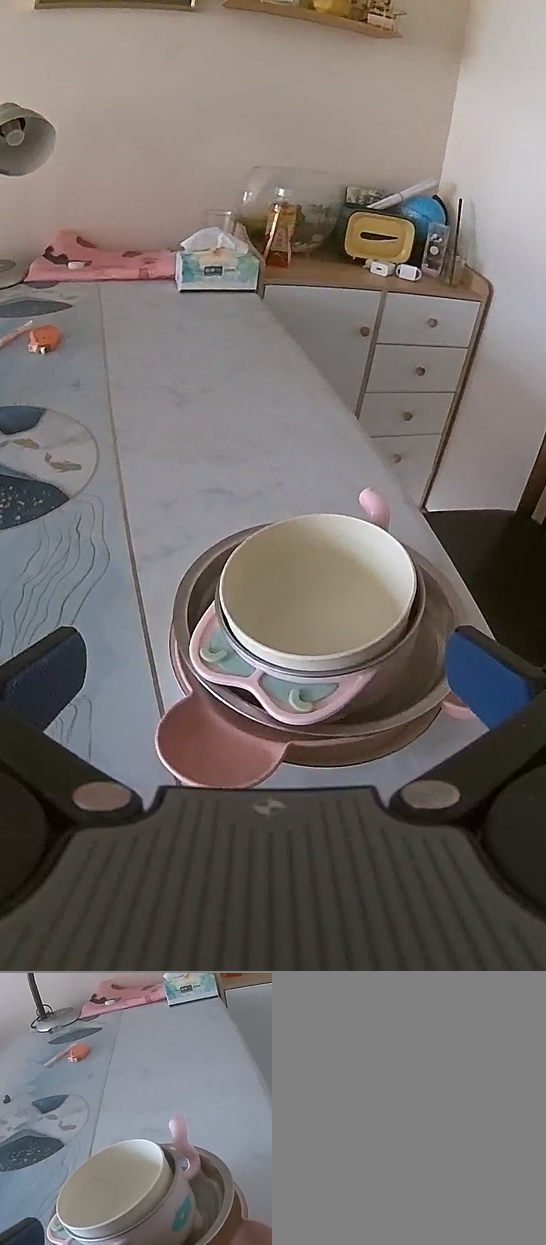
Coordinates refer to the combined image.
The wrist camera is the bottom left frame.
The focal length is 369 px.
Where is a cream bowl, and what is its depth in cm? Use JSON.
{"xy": [115, 1189], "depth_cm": 31.8}
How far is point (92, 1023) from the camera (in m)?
1.160
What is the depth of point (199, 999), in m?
1.104
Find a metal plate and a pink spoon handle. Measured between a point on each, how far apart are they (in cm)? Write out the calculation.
Metal plate: at (215, 1194), depth ~ 34.6 cm
Pink spoon handle: at (183, 1136), depth ~ 36.5 cm
Gap in the image plane ~ 6.3 cm
Depth gap = 36.5 - 34.6 = 1.9 cm
Straight-line distance = sqrt(gap in the image plane**2 + depth gap**2) = sqrt(6.3**2 + 1.9**2) = 6.6 cm
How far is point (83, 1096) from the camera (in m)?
0.753
